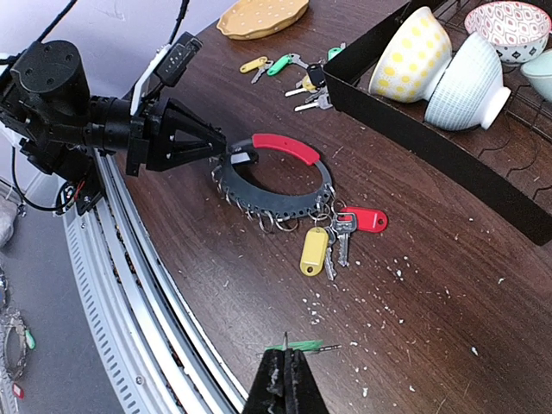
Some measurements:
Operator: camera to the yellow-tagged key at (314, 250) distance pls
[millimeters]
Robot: About 280 mm
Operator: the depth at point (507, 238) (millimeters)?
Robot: About 223 mm
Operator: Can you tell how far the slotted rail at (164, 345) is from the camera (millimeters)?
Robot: About 287 mm
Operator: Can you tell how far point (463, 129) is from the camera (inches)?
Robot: About 9.8 in
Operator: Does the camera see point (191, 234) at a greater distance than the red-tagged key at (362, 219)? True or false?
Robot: True
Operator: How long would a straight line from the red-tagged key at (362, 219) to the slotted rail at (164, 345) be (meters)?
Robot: About 0.256 m
